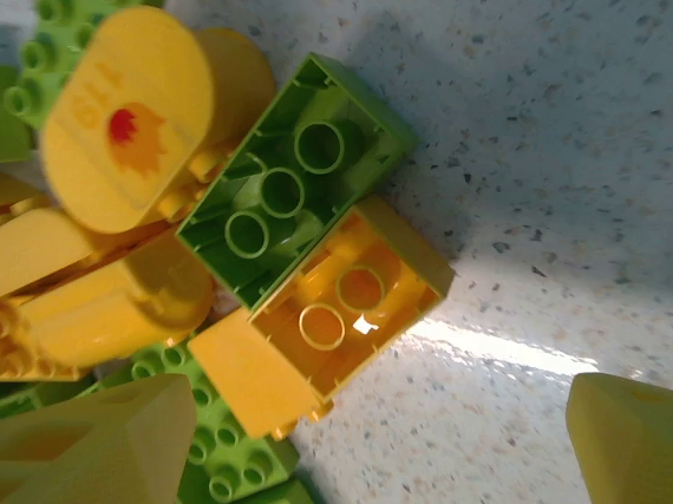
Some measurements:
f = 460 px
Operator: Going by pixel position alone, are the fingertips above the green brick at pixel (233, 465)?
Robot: yes
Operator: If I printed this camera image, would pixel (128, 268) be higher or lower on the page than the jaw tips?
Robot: higher
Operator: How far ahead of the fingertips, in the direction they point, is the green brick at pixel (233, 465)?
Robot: 38 millimetres
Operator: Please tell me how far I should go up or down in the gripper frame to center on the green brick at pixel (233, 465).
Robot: down: 73 millimetres
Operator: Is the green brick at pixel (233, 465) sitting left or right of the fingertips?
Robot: left
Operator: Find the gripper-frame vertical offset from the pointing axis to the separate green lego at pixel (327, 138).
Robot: up: 39 millimetres
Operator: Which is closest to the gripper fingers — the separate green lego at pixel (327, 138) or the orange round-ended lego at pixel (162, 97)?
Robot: the separate green lego
